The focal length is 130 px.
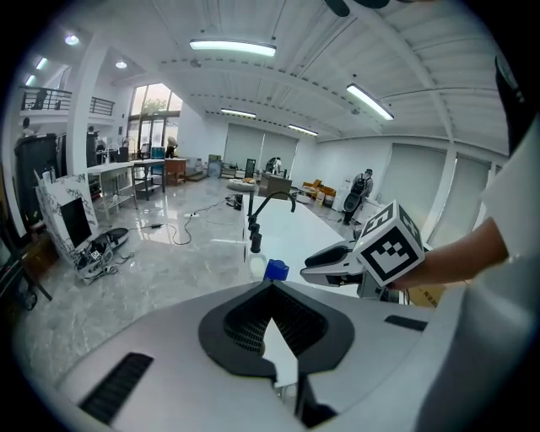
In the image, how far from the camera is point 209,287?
2.981 feet

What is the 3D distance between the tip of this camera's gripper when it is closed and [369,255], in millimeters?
105

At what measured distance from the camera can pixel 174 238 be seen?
4.305 feet

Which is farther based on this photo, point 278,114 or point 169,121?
point 169,121

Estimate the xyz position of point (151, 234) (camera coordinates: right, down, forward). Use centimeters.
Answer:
(-145.8, 22.0, 122.8)

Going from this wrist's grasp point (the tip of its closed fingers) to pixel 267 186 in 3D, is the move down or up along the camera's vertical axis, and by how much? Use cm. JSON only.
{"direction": "up", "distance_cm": 64.3}

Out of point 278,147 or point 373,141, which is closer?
point 373,141

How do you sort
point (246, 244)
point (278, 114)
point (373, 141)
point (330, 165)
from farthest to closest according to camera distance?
point (330, 165), point (278, 114), point (373, 141), point (246, 244)

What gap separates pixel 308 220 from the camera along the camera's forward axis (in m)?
1.15

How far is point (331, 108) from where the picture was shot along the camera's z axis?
8.561 ft

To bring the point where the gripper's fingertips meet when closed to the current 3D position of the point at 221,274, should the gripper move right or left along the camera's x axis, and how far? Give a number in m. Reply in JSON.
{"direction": "left", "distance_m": 0.449}

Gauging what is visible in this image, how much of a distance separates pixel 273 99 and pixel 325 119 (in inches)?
68.95

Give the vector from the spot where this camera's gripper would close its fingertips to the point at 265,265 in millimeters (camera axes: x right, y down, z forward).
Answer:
(-27, 139, 378)

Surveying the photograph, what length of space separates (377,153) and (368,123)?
40.07 inches

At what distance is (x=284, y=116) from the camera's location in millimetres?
3610

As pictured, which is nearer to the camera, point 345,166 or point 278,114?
point 278,114

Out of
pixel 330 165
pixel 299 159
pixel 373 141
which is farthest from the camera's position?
pixel 299 159

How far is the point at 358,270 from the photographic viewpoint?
141 millimetres

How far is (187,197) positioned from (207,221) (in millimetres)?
1223

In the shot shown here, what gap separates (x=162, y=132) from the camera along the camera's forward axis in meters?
4.25

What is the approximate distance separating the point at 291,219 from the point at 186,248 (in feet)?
3.79

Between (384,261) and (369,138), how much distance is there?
16.212ft

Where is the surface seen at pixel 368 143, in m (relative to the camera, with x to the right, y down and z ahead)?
(3.127, -2.342, 3.141)

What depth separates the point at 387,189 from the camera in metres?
2.70

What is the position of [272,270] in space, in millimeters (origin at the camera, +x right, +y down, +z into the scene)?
(7, 124, 282)

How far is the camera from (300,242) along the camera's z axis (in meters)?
0.77

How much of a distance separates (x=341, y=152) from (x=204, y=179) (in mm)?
5423
